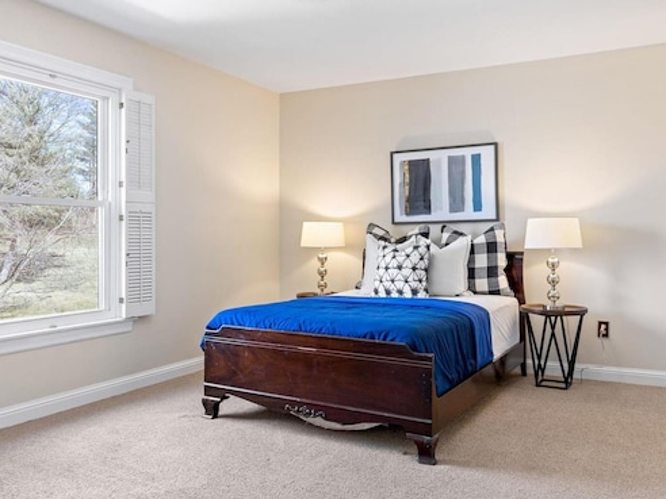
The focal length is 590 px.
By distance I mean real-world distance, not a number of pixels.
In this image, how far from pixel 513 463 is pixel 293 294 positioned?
3.21 meters

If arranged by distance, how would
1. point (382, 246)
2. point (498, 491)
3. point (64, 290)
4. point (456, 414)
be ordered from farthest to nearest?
point (382, 246), point (64, 290), point (456, 414), point (498, 491)

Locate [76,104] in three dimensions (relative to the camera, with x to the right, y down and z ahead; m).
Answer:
(-1.66, -0.94, 3.83)

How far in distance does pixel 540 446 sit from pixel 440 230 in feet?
7.35

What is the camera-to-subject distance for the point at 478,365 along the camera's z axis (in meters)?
3.36

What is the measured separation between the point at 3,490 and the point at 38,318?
1.34 m

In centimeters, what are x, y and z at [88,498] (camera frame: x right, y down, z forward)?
(-99, 101, 239)

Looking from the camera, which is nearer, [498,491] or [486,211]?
[498,491]

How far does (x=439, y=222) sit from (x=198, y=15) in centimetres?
245

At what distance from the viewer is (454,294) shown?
13.8ft

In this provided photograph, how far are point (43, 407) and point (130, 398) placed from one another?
1.79 ft

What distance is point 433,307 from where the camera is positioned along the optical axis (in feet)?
11.4

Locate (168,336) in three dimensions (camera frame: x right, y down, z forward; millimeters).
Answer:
(-1244, 656, 4460)

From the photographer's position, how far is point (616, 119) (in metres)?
4.26

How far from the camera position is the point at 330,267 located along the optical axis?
5.43 m

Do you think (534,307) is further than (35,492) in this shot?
Yes

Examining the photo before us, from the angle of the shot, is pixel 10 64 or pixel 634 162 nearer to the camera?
pixel 10 64

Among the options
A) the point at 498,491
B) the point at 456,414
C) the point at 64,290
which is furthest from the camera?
the point at 64,290

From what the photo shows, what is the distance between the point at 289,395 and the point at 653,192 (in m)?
2.97

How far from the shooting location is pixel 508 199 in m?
4.64

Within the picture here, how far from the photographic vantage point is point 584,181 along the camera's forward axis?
437cm

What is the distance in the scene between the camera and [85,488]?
8.13 ft

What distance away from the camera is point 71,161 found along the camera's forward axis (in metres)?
3.79
